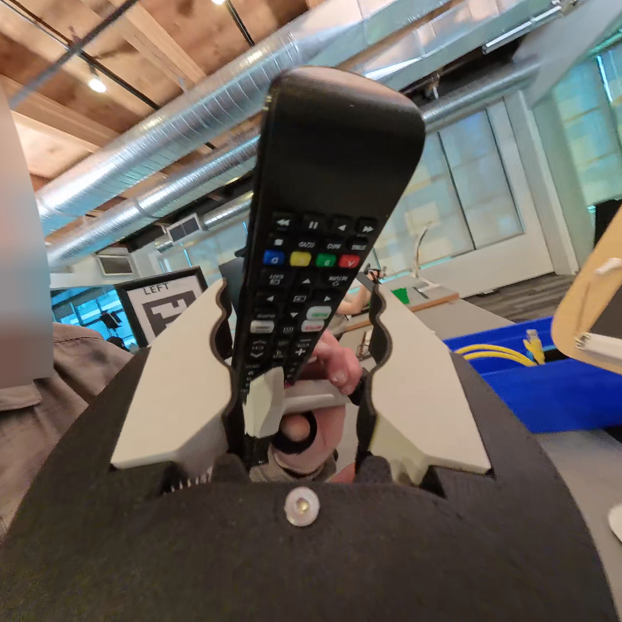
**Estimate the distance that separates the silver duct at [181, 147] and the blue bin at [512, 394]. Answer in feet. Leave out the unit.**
11.1

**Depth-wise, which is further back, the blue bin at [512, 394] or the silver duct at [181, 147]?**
silver duct

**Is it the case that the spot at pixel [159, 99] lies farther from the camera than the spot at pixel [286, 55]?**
Yes.

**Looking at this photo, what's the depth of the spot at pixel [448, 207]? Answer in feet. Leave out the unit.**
15.5

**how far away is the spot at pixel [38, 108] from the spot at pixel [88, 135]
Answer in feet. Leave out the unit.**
1.4

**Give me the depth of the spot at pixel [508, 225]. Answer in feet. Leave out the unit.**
15.0

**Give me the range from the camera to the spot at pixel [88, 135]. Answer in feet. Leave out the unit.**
9.2

